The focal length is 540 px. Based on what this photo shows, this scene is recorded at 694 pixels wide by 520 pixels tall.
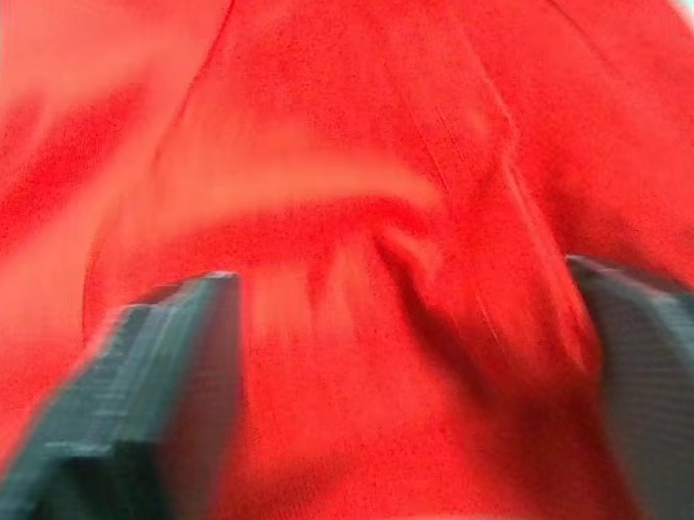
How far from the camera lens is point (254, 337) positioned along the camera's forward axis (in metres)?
0.102

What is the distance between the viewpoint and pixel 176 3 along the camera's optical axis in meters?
0.143

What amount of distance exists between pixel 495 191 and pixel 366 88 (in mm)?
40

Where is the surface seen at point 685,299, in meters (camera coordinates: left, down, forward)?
(-0.045, 0.005, 0.071)

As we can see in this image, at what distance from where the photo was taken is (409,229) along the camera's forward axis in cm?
10.5

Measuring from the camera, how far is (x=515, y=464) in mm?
88

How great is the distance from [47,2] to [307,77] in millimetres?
80

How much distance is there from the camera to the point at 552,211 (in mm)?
99

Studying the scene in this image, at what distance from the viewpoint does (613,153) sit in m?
0.102

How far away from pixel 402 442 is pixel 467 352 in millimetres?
19

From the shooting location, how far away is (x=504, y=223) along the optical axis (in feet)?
0.321

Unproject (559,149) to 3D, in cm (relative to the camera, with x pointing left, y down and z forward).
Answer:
(-4.1, -2.2, 10.4)

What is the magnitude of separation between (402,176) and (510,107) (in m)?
0.026

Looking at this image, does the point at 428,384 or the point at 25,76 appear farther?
the point at 25,76

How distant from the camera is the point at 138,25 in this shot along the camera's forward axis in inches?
5.56

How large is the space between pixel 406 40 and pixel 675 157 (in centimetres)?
6.2

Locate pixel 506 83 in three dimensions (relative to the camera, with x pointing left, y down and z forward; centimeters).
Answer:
(-3.4, -3.7, 11.4)

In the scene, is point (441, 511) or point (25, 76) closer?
point (441, 511)

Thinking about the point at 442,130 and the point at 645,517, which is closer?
the point at 645,517

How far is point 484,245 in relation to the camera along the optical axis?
9.8 cm
